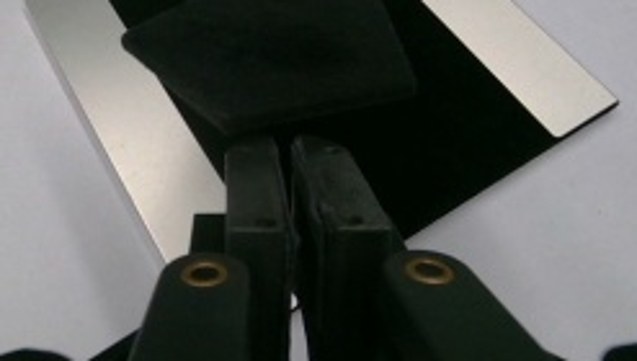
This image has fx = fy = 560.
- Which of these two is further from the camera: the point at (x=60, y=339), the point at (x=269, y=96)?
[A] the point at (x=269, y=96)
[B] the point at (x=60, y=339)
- [A] the point at (x=269, y=96)
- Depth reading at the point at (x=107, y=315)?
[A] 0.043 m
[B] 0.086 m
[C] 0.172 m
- [C] 0.172 m
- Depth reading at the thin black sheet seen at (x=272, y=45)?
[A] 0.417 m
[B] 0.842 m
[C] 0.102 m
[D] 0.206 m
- [D] 0.206 m
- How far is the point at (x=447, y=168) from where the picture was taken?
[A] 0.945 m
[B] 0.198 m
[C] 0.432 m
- [B] 0.198 m
